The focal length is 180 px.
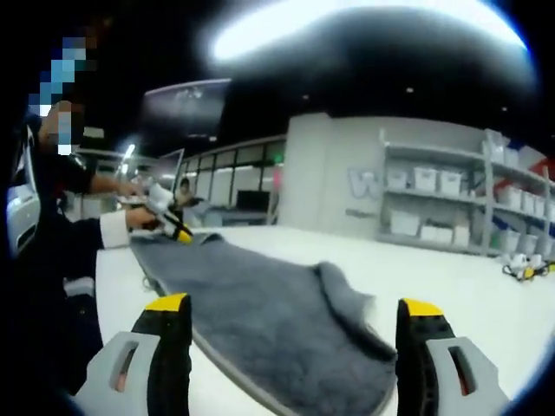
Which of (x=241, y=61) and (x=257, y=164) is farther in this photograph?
(x=257, y=164)

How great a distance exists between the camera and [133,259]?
0.298 m

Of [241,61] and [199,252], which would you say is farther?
[241,61]

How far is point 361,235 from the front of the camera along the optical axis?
2.617m

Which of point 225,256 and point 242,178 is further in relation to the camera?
point 242,178

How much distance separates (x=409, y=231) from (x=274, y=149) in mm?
3250

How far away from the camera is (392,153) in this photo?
2125mm

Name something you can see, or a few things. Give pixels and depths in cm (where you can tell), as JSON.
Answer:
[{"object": "towel", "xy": [260, 321], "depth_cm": 21.0}, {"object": "table", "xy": [451, 277]}]

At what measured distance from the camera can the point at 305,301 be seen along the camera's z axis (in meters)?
0.277

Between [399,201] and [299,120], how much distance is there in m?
2.165

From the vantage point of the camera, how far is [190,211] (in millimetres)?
2564

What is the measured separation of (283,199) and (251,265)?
9.037 ft

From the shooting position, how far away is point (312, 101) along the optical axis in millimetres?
2633

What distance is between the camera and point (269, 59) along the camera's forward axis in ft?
5.583

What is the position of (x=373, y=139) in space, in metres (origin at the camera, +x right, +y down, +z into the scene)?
(1.343, -1.209, 2.532)

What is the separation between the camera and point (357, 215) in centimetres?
265.5

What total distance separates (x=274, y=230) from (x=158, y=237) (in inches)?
26.28

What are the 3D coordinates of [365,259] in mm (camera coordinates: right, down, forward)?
(267, 152, 591)
